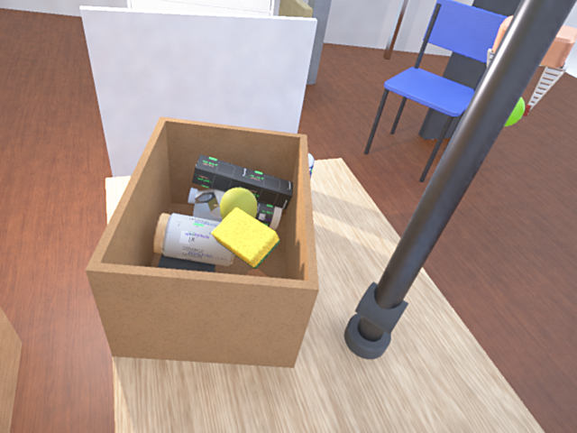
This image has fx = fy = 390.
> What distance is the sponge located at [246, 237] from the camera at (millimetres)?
607 millimetres
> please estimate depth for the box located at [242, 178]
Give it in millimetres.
755 millimetres
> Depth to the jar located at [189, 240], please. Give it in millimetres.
672 millimetres
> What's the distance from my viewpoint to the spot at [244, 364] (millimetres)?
660 millimetres
